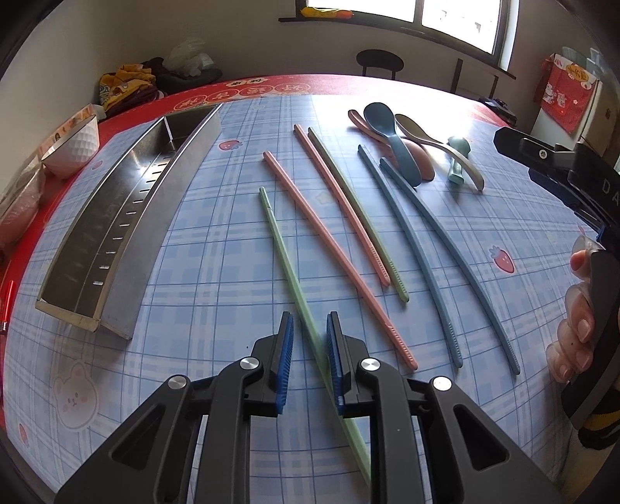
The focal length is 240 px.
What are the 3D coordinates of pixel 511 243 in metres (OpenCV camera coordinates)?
(0.193, -0.013, 0.165)

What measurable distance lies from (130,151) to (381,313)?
0.939 ft

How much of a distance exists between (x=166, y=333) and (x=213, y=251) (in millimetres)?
66

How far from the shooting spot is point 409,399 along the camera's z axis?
6.2 cm

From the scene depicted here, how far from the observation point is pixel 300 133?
0.813ft

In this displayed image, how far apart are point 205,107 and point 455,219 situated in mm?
310

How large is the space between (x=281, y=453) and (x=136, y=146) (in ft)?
1.010

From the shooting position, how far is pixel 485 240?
16.6 cm

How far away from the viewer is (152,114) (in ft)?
1.209

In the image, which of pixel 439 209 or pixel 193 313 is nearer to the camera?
pixel 193 313

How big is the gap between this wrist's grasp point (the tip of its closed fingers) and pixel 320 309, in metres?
0.010

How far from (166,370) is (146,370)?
0.050ft

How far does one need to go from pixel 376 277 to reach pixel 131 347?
0.167 meters

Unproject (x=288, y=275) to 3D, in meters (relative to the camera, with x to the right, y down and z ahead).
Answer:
(-0.012, 0.011, 0.146)

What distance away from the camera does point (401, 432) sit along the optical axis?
0.046 metres

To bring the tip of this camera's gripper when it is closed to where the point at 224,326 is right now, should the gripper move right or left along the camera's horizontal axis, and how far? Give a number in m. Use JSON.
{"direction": "left", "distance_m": 0.048}

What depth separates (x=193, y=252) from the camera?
15.8cm

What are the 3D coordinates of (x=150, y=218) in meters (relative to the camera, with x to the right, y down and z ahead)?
(-0.110, -0.027, 0.138)

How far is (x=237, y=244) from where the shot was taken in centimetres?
16.2

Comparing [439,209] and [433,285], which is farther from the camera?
[439,209]

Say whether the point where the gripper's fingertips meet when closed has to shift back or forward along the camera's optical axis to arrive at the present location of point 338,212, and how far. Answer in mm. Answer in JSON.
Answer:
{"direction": "forward", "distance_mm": 49}

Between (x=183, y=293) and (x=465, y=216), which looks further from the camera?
(x=465, y=216)

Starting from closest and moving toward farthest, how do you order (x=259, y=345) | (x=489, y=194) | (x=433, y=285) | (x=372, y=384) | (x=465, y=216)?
(x=372, y=384) → (x=259, y=345) → (x=433, y=285) → (x=465, y=216) → (x=489, y=194)

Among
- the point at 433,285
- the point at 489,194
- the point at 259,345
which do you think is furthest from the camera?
the point at 489,194

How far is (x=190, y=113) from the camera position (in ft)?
0.793

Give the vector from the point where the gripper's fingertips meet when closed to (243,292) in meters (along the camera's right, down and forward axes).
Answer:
(-0.039, -0.013, 0.010)

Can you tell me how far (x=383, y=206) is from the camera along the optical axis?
184 mm
